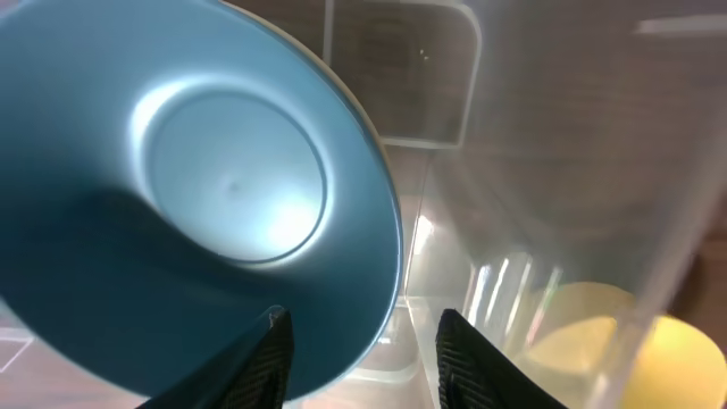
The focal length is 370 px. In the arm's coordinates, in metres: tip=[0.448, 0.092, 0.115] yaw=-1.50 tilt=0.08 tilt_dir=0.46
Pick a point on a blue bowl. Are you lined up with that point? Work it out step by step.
Blue bowl: pixel (127, 263)
Where the gripper would land: (368, 186)
Gap right in the picture ≈ -0.120 m
Gap up in the picture ≈ -0.028 m
Picture right, in the arm's axes = (cos(yaw), sin(yaw)) = (cos(-1.50), sin(-1.50)) = (0.071, -0.997)
Picture up, in the arm's axes = (-sin(yaw), cos(yaw)) = (0.997, 0.071)
Move = gap right × picture right + gap up × picture up = -0.120 × (0.071, -0.997) + (-0.028) × (0.997, 0.071) = (-0.036, 0.118) m
Target = tip + move = (0.448, 0.092) + (-0.036, 0.118) = (0.412, 0.210) m
Distance to move = √((-0.036)² + 0.118²) = 0.123 m
Lined up (within 0.02 m)? 0.123 ≥ 0.02, so no
